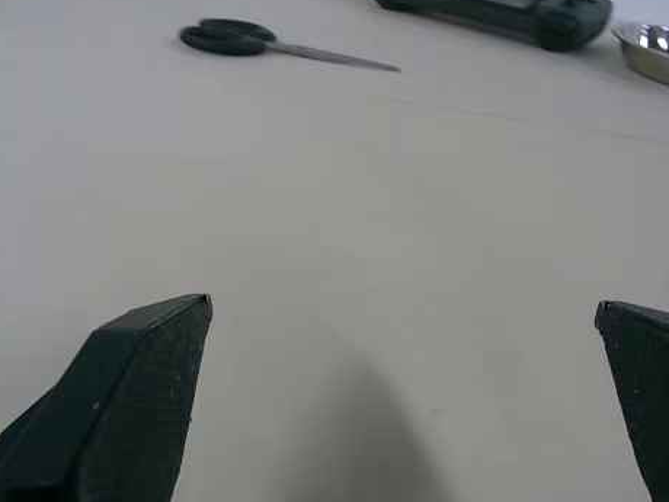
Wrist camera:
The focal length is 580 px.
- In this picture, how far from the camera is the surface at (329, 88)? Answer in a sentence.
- It's about 35.4 centimeters away.
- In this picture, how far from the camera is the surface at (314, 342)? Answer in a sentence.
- It's about 16.1 centimeters away.
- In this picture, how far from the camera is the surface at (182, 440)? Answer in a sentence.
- It's about 8.7 centimeters away.
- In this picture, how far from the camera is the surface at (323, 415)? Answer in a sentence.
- It's about 14.0 centimeters away.
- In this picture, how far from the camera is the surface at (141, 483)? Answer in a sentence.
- It's about 7.0 centimeters away.
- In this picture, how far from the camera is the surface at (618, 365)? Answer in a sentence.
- It's about 9.2 centimeters away.
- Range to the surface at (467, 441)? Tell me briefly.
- 13.6 centimeters or so.
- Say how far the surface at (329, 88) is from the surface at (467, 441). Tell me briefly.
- About 26.4 centimeters, straight-line.
